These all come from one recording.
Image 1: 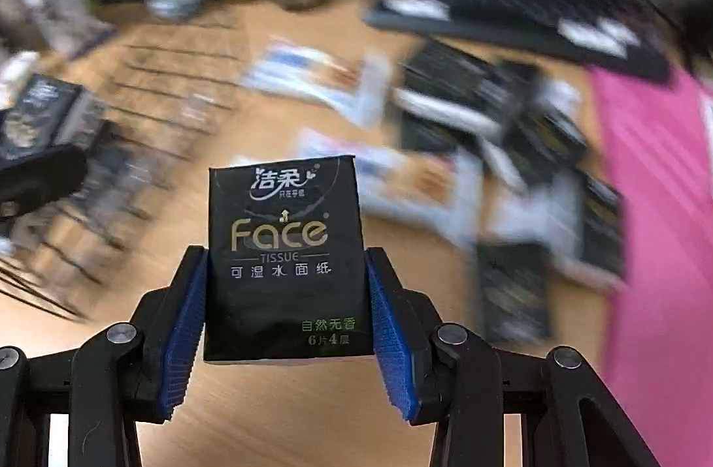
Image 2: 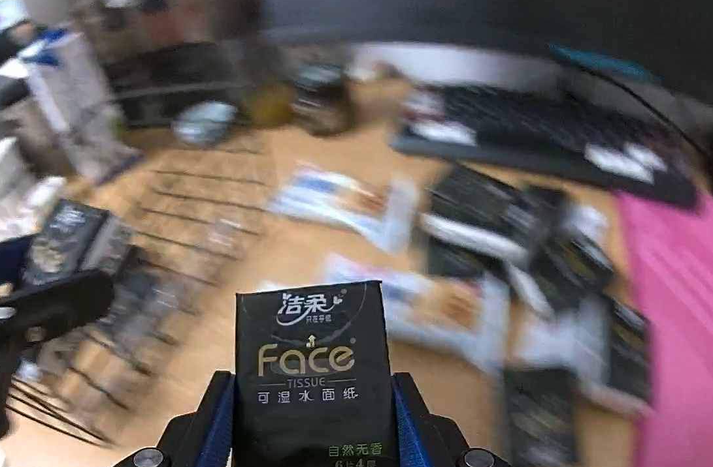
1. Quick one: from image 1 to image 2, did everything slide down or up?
down
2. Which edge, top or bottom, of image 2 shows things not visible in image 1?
top
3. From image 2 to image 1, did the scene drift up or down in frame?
up
